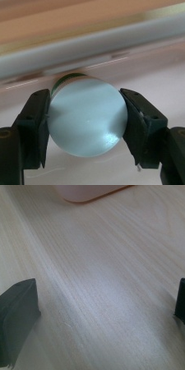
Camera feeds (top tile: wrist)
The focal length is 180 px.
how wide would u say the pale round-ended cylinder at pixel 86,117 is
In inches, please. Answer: 1.6 inches
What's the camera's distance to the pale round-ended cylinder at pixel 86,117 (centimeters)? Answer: 8.8 centimeters
